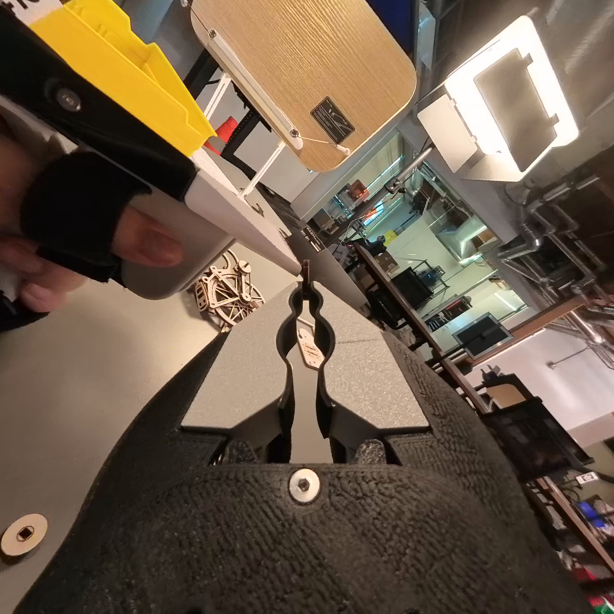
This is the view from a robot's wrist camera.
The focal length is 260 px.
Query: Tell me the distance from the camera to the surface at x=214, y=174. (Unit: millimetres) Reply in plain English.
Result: The photo places the surface at x=214, y=174 at a depth of 505 mm.
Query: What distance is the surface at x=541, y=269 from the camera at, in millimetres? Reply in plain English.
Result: From the viewpoint of this photo, the surface at x=541, y=269 is 4504 mm away.
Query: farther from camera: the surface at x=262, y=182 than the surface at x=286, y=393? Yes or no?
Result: yes
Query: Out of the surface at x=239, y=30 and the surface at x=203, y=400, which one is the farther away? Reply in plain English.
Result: Measured from the camera, the farther of the surface at x=239, y=30 and the surface at x=203, y=400 is the surface at x=239, y=30.
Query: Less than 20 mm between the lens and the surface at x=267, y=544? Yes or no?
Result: no
